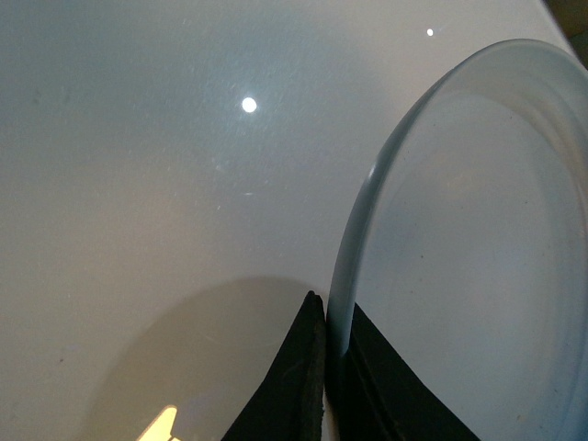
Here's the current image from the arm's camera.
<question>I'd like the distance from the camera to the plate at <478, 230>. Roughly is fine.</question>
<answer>15 cm</answer>
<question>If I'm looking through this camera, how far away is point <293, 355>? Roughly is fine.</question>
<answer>7 cm</answer>
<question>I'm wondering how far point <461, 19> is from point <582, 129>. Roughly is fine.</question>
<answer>32 cm</answer>
